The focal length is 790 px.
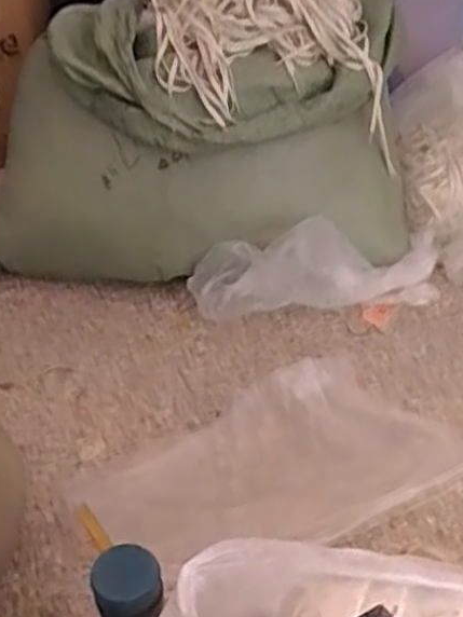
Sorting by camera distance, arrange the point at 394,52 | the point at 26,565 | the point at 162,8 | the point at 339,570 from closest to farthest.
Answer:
1. the point at 339,570
2. the point at 26,565
3. the point at 162,8
4. the point at 394,52

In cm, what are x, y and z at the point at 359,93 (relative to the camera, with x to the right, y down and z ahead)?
(18.5, -30.9, 118.3)

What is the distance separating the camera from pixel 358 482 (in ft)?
3.231

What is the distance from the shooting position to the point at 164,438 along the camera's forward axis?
1068 mm

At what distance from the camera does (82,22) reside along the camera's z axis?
3.818 ft

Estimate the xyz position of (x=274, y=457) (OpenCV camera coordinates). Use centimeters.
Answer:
(5.8, 20.0, 104.6)

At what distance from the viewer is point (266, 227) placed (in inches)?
49.71

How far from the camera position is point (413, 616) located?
516 millimetres

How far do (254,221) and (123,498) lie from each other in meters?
0.497

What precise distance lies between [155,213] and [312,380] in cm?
36.6

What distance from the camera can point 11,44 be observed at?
145.3cm

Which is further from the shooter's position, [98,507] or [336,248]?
[336,248]

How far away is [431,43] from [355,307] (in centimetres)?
46.9

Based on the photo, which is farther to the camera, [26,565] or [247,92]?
[247,92]

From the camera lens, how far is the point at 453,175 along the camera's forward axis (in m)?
1.284

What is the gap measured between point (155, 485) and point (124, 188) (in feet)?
1.537

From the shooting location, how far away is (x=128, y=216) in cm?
123.8

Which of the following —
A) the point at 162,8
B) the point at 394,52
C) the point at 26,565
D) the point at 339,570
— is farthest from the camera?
the point at 394,52

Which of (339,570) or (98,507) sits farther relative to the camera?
(98,507)

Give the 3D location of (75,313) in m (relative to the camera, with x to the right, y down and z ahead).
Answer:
(-0.259, 0.008, 1.305)

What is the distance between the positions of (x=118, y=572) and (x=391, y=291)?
0.723 m

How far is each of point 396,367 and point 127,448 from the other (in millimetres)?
420

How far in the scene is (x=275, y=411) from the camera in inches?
41.51
